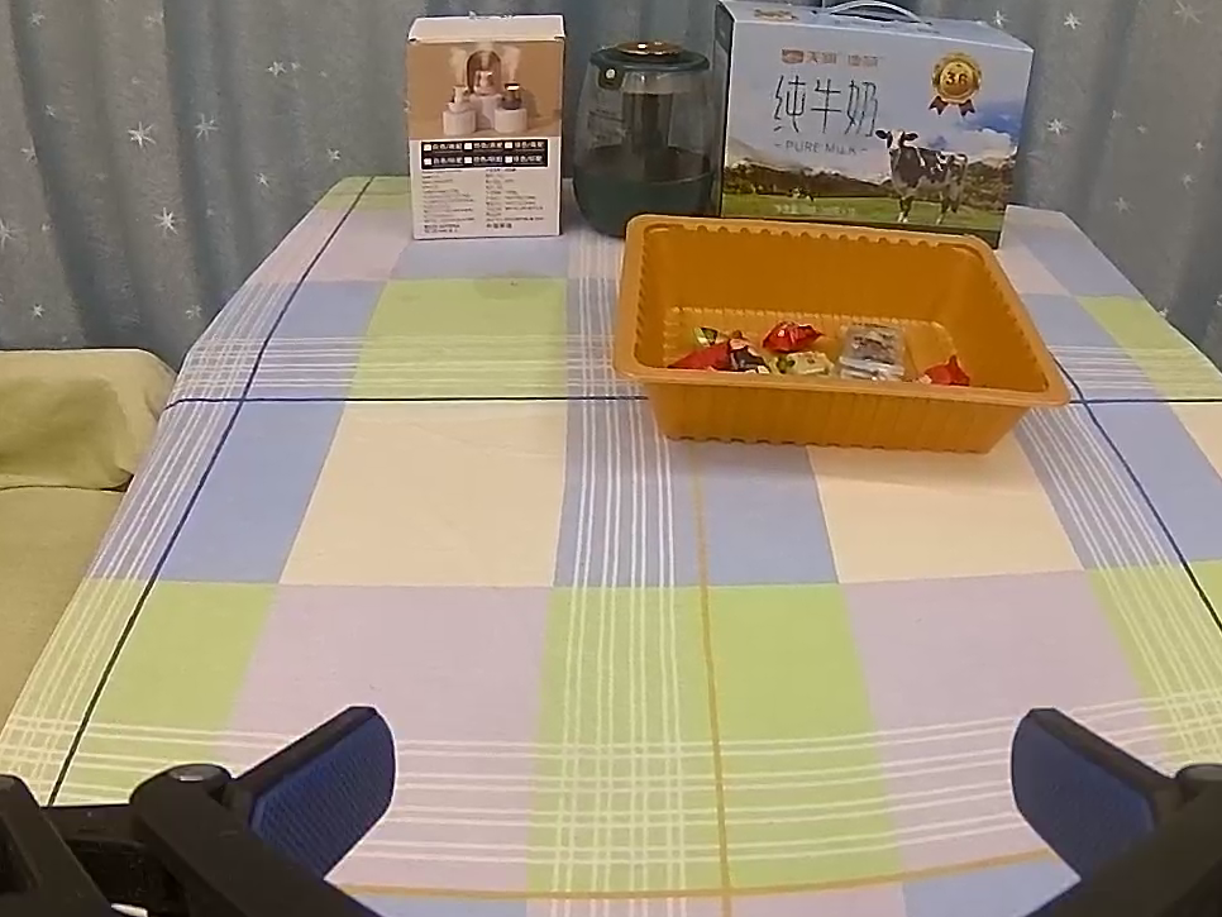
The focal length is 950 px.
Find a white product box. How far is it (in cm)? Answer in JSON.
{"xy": [486, 127], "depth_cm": 74.6}
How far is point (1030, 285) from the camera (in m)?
0.804
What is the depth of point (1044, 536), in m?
0.531
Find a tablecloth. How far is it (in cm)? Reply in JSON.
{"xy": [679, 624], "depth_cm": 45.9}
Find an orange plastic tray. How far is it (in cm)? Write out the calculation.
Location: (831, 418)
Opposite edges: (617, 324), (1044, 347)
Span in pixels = √((1044 − 617)² + (347 − 324)²) = 428 px
Real span ≈ 27.2 cm
Distance from the camera = focal length × real span ÷ span in pixels = 950 × 27.2 ÷ 428 = 60.4 cm
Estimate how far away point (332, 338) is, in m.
0.652
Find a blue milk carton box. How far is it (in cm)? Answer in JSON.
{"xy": [876, 124], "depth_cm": 78.0}
